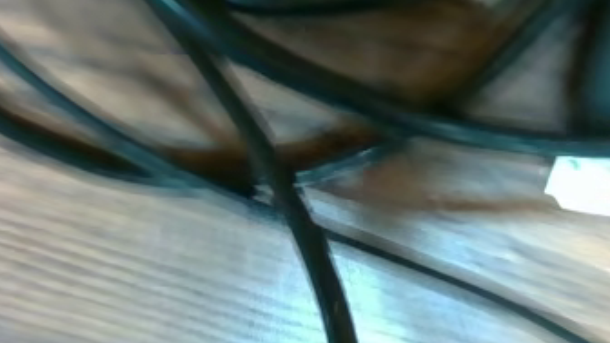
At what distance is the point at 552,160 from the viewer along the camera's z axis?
95mm

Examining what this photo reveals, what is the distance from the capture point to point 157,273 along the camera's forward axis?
0.12 m

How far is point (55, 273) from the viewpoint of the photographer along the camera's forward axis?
12.8 centimetres

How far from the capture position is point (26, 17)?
10.1 cm

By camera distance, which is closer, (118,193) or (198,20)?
(198,20)

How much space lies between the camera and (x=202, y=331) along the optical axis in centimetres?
12.9

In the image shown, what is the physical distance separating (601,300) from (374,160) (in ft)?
0.17

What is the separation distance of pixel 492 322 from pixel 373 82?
56mm

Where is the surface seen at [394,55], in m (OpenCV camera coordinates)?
(0.014, -0.018, 0.092)

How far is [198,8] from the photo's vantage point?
3.58 inches

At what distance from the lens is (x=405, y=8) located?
0.289ft

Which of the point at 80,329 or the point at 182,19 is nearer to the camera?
the point at 182,19

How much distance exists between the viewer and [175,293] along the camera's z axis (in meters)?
0.12

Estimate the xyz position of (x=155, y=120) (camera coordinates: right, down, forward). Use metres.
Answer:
(-0.025, -0.009, 0.105)

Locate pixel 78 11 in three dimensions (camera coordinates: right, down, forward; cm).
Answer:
(-3.5, -2.5, 9.9)

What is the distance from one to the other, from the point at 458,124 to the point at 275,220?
0.04 metres

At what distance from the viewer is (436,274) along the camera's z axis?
111 millimetres

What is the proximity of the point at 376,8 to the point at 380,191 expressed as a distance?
3.2cm

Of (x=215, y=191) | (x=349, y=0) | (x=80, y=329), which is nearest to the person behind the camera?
(x=349, y=0)

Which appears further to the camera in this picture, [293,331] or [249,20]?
[293,331]

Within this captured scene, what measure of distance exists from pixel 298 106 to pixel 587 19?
0.05m

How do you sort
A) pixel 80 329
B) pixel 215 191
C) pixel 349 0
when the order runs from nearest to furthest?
pixel 349 0 → pixel 215 191 → pixel 80 329

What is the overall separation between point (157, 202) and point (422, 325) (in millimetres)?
58
